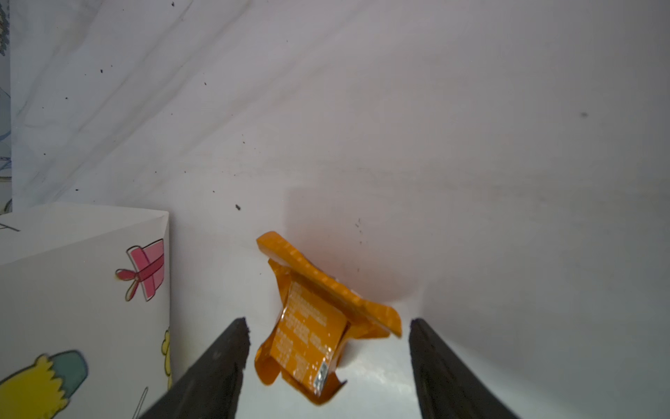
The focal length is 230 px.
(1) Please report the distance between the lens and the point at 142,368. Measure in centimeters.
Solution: Around 13.9 centimeters.
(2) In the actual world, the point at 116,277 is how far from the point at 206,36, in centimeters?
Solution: Approximately 14.6 centimeters.
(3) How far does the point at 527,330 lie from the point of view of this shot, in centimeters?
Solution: The depth is 8.6 centimeters.
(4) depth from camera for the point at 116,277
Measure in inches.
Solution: I'd say 5.1 inches.
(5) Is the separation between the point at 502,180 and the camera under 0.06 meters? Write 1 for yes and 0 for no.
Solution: 0
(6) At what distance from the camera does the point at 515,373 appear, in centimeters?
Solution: Roughly 8.8 centimeters from the viewpoint.
